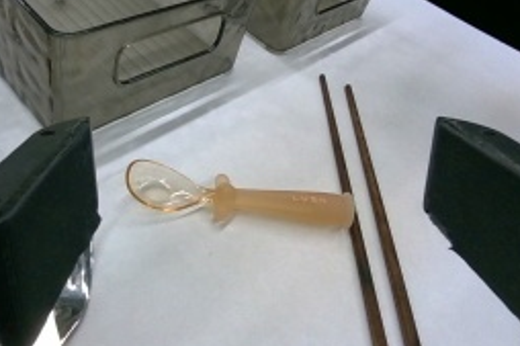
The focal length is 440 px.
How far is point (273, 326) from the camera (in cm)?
20.6
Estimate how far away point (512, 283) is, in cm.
7.4
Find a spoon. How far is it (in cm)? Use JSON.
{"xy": [162, 187], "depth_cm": 24.9}
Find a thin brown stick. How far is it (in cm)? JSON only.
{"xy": [394, 271], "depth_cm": 24.3}
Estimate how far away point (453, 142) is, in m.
0.087
